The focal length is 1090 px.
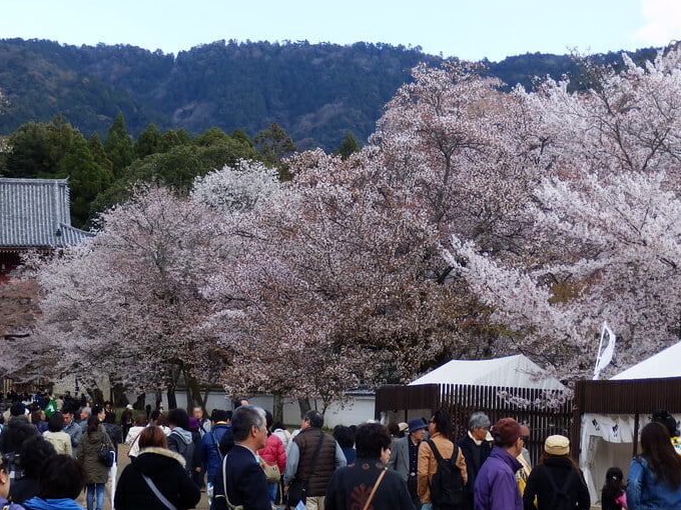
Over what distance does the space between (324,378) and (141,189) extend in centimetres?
2851

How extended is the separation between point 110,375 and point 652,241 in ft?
89.0

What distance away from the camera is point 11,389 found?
46.5 meters

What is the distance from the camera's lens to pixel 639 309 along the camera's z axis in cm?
1606

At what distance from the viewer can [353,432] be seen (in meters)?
11.3

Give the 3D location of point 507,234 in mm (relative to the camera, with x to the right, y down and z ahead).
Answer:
(3450, -425, 22438)

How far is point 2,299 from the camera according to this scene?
46169 mm

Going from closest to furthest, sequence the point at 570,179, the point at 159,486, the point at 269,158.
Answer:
the point at 159,486 < the point at 570,179 < the point at 269,158

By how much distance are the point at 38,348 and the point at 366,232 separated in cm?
2418

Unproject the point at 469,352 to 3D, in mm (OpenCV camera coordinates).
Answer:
(2621, 1987, 22133)

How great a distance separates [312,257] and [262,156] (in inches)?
1528

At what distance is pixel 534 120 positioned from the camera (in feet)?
78.6

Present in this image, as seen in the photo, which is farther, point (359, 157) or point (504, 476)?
point (359, 157)

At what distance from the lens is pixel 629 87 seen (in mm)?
19786

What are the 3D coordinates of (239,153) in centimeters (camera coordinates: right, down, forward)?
(-518, -523, 5592)

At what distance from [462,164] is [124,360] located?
16.4m

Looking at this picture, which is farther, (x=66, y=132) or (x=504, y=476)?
(x=66, y=132)

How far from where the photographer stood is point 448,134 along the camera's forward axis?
23.0 metres

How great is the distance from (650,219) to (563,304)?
9.11 ft

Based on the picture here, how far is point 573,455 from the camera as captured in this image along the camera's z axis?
44.5 ft

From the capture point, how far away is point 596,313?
16.3 metres

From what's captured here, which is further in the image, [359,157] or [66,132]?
[66,132]

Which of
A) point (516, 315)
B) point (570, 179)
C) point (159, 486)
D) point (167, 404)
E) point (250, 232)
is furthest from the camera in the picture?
point (167, 404)
